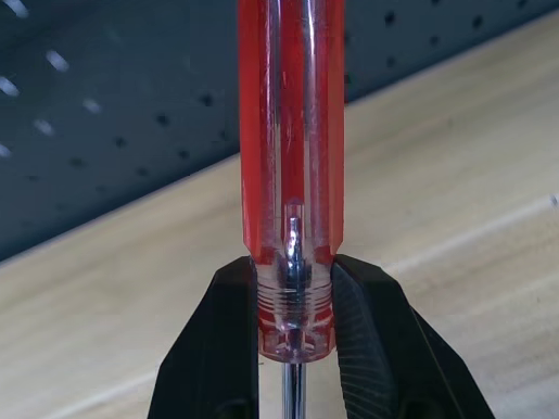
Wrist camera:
**Question:** What depth does the camera see pixel <134, 215> at in inches? Digits only.
**Answer:** 9.7

**Question:** How far does pixel <109, 279> lie from the point of view of this shot in inches? Digits only.
**Answer:** 8.9

**Question:** What is the depth value of pixel <395, 293> in inches? Digits only.
**Answer:** 3.0

**Question:** Estimate the distance from the camera to pixel <446, 124>. Give it in inches. Digits only.
**Answer:** 8.4

**Question:** For this image, determine the depth of pixel <428, 148>. Give it in inches. Digits only.
**Answer:** 8.2

**Question:** What's the depth of pixel <555, 123> in this frame in inches? Digits only.
**Answer:** 7.9

**Question:** how far away is pixel <2, 379> from the camera in this shot
Give it in inches. Digits only.
**Answer:** 8.2

